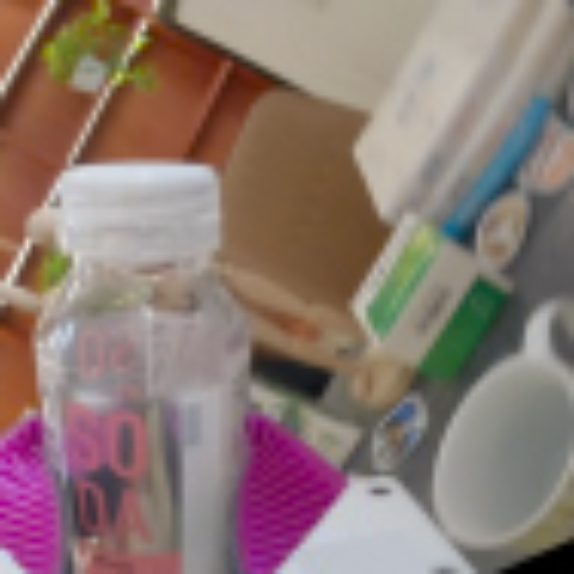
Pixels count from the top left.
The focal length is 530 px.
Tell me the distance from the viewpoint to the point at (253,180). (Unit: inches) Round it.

41 in

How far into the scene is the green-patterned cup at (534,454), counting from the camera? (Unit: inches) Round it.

9 in

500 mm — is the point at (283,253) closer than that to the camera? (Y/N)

N

